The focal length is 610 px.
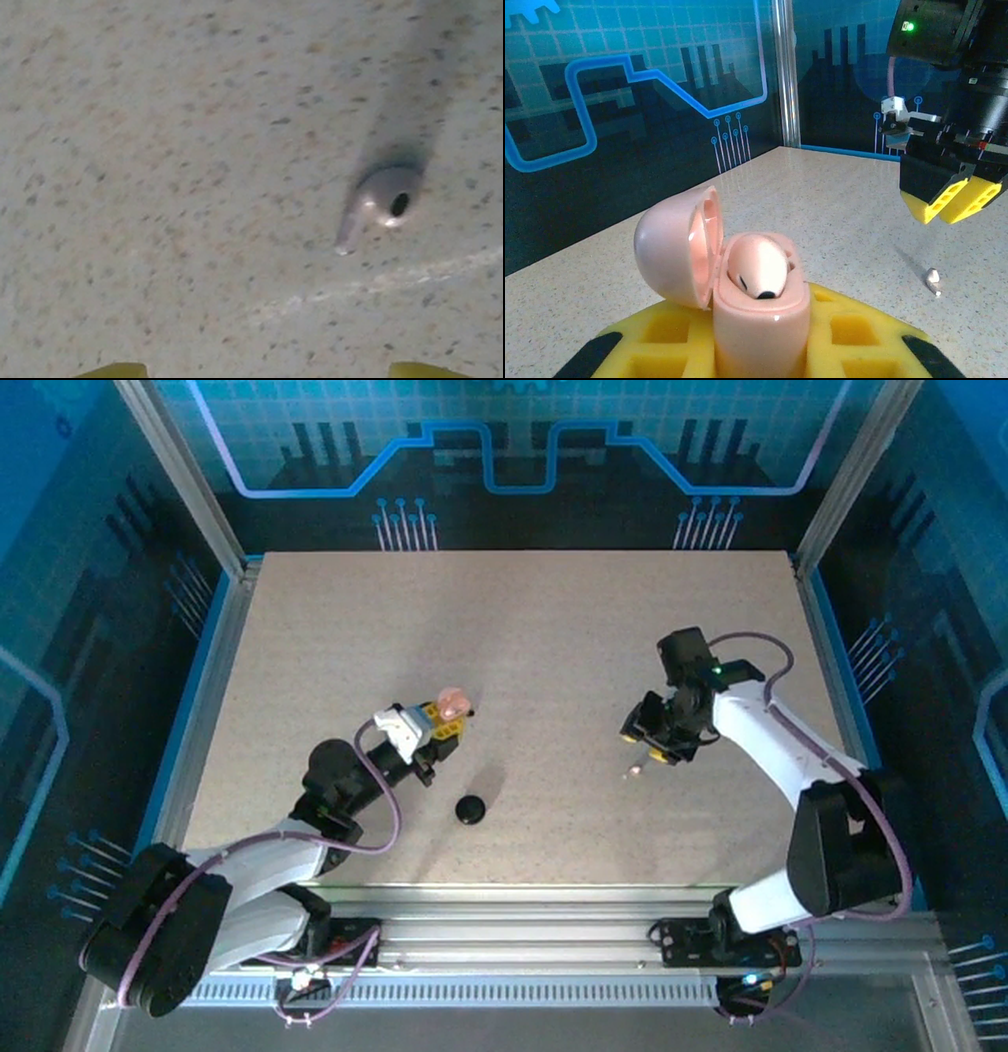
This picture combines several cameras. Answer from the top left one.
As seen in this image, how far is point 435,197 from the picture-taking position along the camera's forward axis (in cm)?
15.9

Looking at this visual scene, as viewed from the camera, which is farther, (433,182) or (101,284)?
(101,284)

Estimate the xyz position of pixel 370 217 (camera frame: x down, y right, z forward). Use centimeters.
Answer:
(0.8, 3.2, 16.2)

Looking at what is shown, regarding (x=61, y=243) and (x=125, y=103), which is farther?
(x=61, y=243)

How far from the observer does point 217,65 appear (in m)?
0.165

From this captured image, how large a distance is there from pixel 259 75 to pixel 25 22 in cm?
7.5

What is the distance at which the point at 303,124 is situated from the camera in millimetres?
163

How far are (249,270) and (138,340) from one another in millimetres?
58

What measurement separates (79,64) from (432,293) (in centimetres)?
12.2

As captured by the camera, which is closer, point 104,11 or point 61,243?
point 104,11

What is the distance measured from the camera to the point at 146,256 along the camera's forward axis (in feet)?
0.662

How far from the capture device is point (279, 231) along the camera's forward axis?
180 millimetres

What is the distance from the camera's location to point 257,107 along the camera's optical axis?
166mm

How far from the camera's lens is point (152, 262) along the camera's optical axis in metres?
0.202

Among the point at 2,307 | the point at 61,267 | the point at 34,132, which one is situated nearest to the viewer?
the point at 34,132

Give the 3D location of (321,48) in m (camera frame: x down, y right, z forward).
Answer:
(-0.036, 0.018, 0.153)

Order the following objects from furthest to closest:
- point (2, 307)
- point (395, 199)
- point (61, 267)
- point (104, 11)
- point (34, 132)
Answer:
point (2, 307) > point (61, 267) > point (34, 132) > point (104, 11) > point (395, 199)

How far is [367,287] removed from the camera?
0.177m

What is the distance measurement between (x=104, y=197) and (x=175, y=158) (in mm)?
32

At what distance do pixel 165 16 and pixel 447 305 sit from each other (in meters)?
0.112

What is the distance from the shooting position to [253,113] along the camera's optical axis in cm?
16.7

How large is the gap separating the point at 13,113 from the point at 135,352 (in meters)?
0.095

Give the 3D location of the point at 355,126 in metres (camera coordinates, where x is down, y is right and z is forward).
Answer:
(-0.016, 0.027, 0.158)
